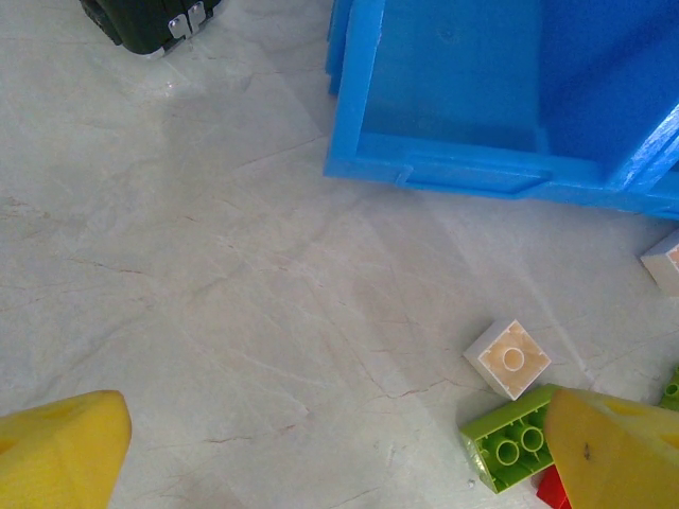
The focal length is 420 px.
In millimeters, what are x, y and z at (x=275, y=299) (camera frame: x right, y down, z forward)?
(-33, 25, 237)

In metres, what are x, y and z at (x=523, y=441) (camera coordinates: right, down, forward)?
(0.105, 0.102, 0.227)

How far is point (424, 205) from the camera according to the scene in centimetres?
25.6

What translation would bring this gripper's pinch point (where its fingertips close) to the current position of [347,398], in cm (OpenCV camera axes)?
(0.7, 4.6, 14.3)

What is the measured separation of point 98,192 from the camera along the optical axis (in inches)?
9.10

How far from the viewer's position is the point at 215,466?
22.2 cm

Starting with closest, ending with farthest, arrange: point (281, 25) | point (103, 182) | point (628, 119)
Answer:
1. point (628, 119)
2. point (103, 182)
3. point (281, 25)

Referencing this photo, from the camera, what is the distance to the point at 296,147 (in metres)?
0.249

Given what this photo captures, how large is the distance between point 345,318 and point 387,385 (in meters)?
0.046

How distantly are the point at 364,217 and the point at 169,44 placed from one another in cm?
14.6

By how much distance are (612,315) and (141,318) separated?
0.286 meters

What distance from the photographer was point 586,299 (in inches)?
10.33

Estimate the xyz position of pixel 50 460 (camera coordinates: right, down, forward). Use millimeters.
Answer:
(-47, 34, 69)

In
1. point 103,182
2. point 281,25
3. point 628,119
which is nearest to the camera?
point 628,119

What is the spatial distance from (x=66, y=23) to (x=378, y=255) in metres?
0.226

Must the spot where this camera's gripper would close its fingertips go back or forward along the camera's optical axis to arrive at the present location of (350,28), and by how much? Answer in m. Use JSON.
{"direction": "forward", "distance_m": 0.060}

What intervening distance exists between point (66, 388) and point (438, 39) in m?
0.301

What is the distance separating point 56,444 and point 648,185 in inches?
10.09

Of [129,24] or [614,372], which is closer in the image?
[129,24]

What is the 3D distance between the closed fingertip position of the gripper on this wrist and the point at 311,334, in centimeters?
14.6

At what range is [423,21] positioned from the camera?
26.8 centimetres

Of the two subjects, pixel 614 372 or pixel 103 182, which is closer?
pixel 103 182

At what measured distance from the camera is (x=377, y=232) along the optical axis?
0.819ft

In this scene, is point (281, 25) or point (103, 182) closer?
point (103, 182)

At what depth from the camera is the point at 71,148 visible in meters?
0.232

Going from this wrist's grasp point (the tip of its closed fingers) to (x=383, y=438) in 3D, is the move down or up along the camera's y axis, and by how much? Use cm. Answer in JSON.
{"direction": "down", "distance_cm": 6.9}

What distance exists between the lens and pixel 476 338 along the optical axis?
0.820 ft
